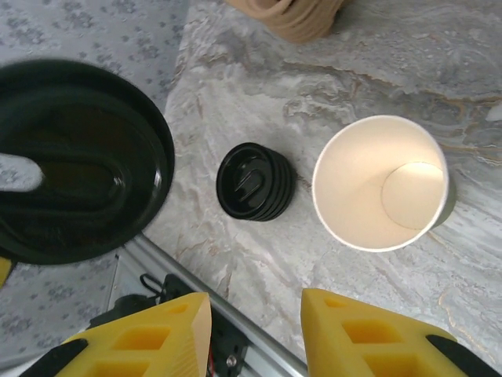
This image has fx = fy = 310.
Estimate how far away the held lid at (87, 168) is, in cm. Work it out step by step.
Real span ≈ 7.8 cm
Edges: (87, 64), (87, 258)
Apparent span = 258 - 64 = 194 px
Depth = focal length · real span / apparent span = 310 · 7.8 / 194 = 12.5 cm
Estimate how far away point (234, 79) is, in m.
0.466
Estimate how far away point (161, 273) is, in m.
0.543
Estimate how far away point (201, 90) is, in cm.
52.2
